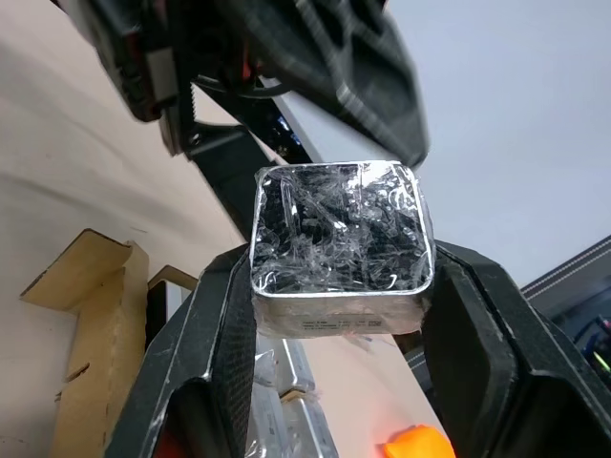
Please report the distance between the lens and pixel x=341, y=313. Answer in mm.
87
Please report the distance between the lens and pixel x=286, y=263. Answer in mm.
87
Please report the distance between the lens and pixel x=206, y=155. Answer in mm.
148
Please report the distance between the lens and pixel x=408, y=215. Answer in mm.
90
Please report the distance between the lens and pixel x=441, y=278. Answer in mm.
78
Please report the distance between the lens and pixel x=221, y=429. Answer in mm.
63
